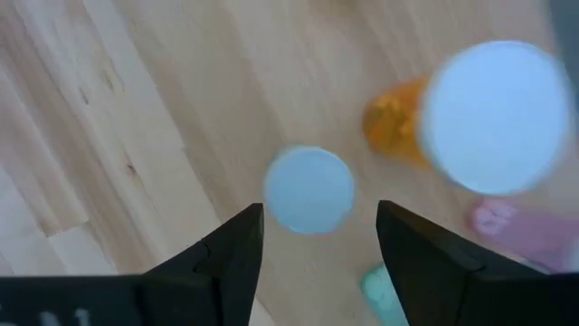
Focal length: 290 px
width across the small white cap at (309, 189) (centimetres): 2.6
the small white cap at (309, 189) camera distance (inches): 3.4
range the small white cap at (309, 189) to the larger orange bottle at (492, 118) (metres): 0.054
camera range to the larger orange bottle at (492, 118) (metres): 0.080
